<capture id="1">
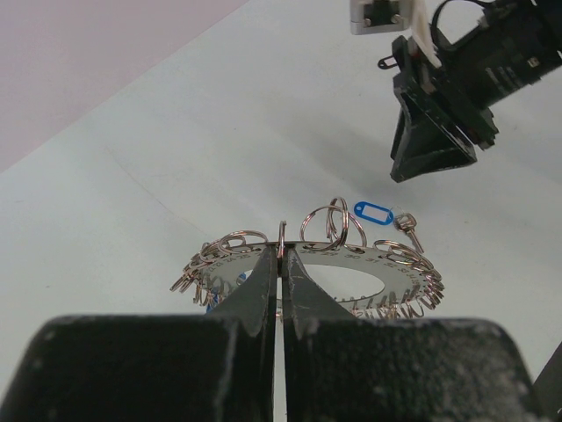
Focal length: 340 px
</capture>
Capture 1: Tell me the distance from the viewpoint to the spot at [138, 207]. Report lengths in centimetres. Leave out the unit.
46.4
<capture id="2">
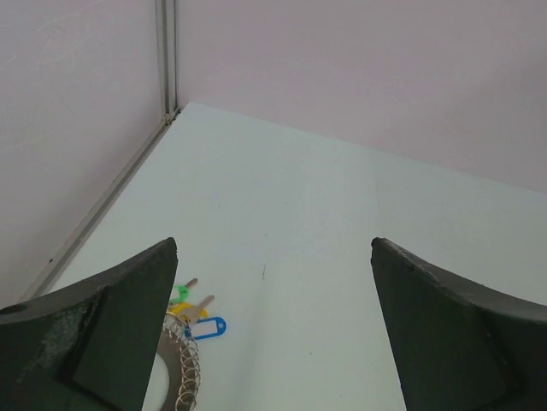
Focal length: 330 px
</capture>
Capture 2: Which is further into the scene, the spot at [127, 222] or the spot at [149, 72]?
spot at [149, 72]
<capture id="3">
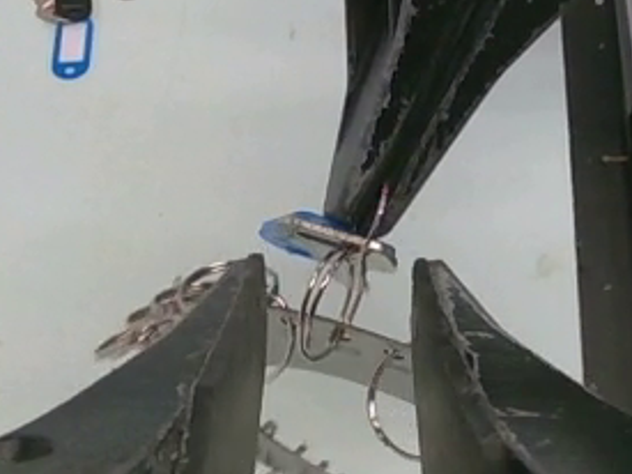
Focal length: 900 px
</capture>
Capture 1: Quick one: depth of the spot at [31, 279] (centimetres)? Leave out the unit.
43.0
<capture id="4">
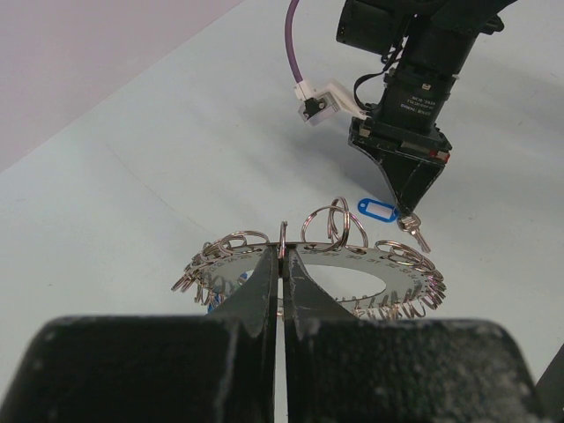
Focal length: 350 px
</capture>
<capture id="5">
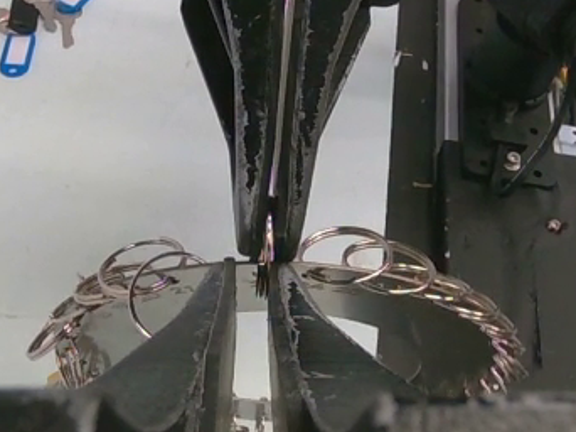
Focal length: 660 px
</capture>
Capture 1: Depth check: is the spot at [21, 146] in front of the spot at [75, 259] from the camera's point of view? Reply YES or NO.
NO
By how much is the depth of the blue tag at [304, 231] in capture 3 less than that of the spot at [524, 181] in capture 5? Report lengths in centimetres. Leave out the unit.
29.7
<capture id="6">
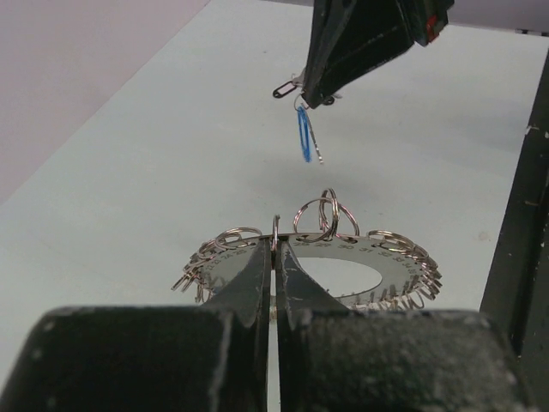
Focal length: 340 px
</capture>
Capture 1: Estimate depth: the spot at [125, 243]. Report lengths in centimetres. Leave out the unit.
43.9
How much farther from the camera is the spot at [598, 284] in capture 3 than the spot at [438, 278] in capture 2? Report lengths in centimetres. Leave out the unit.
36.6
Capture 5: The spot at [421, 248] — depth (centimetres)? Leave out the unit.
46.4
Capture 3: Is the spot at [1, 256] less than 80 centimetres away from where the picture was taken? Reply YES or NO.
YES
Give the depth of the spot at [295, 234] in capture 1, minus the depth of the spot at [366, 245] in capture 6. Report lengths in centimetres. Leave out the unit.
26.7
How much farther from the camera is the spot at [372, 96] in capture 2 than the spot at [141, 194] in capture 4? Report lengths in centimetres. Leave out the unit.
18.5
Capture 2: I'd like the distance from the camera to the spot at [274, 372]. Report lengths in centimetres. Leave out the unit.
37.7
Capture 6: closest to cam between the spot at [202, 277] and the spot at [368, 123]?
spot at [202, 277]
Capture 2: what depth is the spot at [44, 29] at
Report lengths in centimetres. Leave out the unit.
35.8
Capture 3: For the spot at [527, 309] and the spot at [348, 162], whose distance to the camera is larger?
spot at [527, 309]
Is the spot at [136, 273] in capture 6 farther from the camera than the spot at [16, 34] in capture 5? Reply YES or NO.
NO
